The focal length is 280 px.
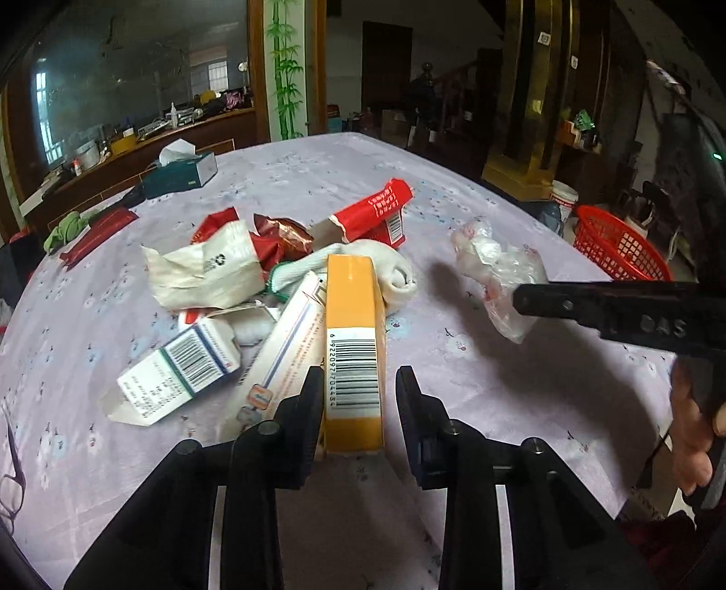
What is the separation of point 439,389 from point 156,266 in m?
0.200

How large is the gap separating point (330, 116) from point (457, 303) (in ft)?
14.612

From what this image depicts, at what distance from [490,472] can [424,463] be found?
20 millimetres

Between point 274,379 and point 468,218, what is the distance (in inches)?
11.80

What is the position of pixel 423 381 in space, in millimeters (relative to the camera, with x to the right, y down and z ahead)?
(40, 51, 173)

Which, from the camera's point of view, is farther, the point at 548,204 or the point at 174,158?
the point at 548,204

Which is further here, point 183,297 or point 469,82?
point 469,82

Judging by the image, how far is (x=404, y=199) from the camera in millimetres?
194

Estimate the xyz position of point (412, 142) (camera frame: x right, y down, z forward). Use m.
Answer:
(0.634, -2.003, 3.062)

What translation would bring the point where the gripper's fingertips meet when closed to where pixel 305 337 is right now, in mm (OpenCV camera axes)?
(-32, -14, 29)

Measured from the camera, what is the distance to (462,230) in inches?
7.32

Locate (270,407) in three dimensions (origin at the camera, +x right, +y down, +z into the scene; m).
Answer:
(-0.049, 0.056, 0.137)

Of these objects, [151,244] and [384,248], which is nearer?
[384,248]

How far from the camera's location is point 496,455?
67 millimetres

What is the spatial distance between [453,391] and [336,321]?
3.65 inches

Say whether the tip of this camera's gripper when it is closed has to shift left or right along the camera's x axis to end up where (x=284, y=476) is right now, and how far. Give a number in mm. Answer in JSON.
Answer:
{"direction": "left", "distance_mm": 21}

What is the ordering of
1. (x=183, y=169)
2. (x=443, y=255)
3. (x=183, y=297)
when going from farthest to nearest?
(x=183, y=169), (x=443, y=255), (x=183, y=297)

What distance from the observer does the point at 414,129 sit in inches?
115.81

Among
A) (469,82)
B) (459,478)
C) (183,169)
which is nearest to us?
(459,478)

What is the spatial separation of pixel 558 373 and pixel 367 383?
15.7 cm

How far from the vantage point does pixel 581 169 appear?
1.684 metres

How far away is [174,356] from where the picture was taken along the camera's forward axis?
0.129 meters

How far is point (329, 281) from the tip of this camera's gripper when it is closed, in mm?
51

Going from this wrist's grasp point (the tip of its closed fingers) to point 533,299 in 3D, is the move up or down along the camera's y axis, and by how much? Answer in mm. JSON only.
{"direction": "up", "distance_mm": 37}

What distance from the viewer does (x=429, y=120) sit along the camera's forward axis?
2.721 meters

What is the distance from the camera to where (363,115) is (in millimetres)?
3803

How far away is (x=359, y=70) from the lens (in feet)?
11.400
